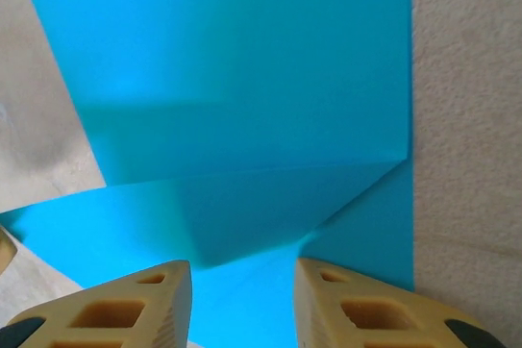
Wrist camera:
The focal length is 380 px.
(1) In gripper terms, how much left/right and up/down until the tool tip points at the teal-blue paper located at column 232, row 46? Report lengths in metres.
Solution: left: 0.003 and up: 0.055
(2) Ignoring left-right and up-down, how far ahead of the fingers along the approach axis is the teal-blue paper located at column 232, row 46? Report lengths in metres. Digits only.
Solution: 0.006
